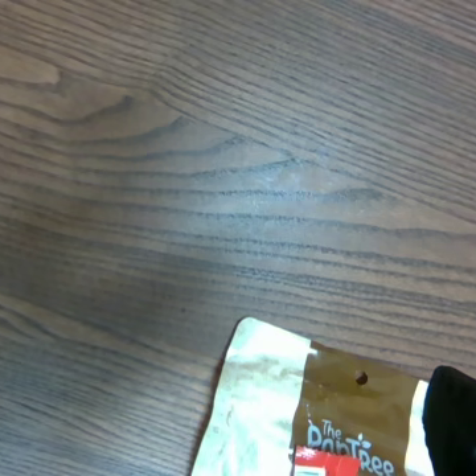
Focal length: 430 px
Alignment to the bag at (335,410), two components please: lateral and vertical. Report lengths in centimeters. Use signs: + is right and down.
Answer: (+8.0, +11.6)
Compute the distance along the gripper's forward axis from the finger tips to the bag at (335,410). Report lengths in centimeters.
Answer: 9.9
